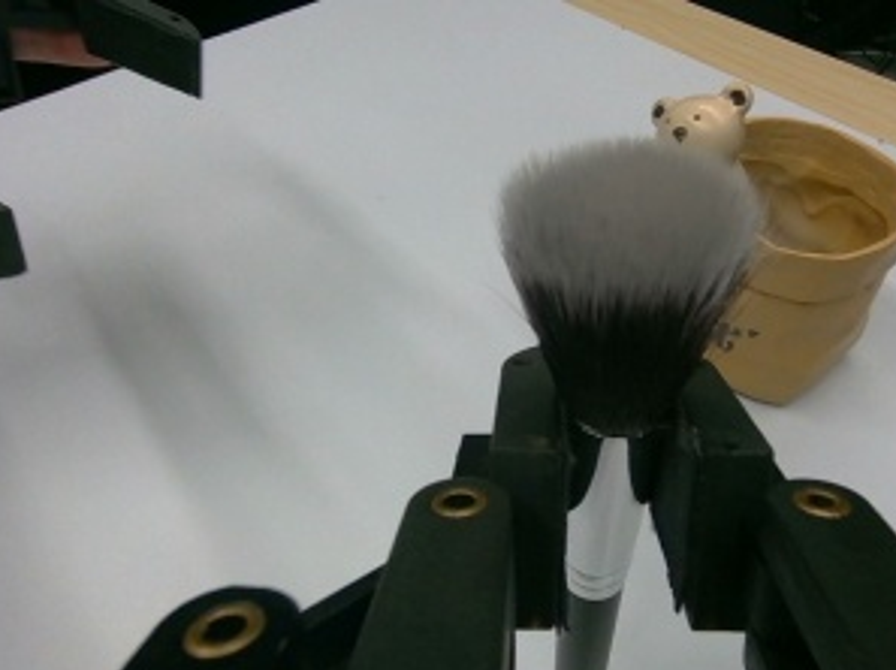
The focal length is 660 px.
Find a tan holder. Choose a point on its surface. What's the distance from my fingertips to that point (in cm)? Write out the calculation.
Where the fingertips would meet: at (599, 412), depth ≈ 11.2 cm
Tan holder: at (840, 191), depth ≈ 23.2 cm
Ahead = object depth - fingertip depth = 23.2 - 11.2 = 12.0 cm
Right of the fingertips ≈ 9.6 cm
Down from the fingertips ≈ -7.0 cm
Distance = √(ahead² + right² + down²) = √(12.0² + 9.6² + (-7.0)²) = 16.9 cm
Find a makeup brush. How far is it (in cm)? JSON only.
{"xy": [632, 215], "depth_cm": 7.7}
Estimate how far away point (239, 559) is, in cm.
21.8
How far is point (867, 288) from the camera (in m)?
0.206
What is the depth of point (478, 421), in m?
0.249
